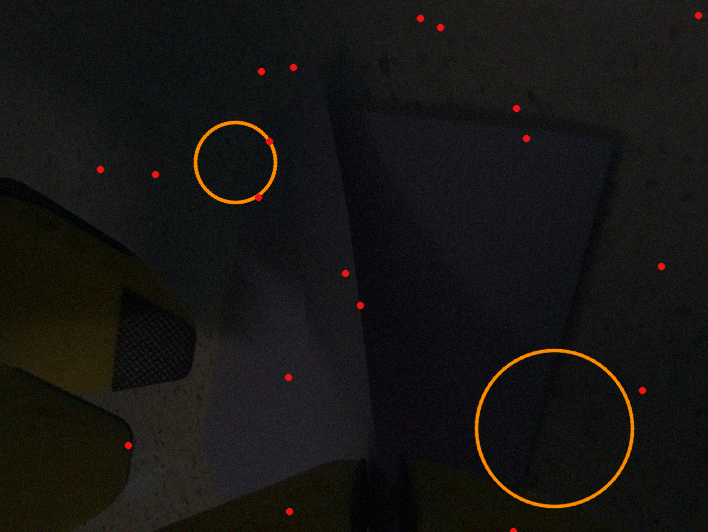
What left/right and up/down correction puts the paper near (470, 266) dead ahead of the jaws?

right 0.018 meters, up 0.026 meters

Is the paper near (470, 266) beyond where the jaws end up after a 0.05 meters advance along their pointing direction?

nope

